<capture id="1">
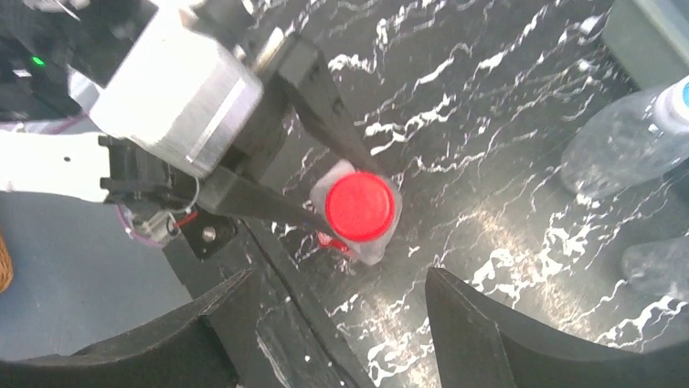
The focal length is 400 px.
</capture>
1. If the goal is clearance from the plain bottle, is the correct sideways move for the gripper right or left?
left
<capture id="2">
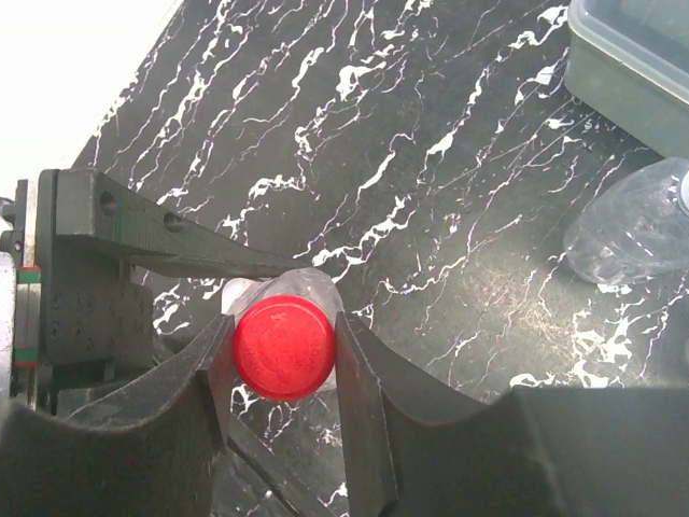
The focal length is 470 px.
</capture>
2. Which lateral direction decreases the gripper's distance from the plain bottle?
right
